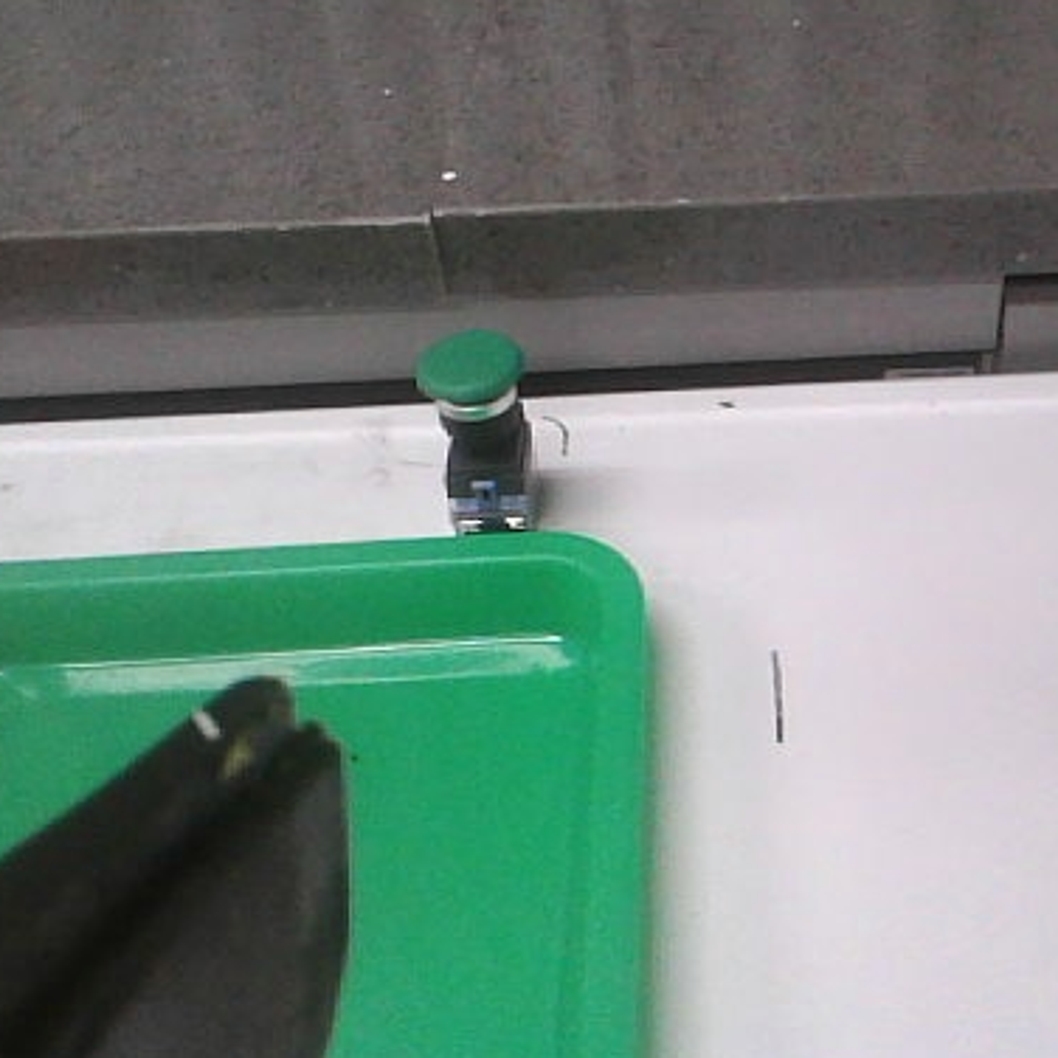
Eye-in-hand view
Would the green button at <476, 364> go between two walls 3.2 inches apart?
yep

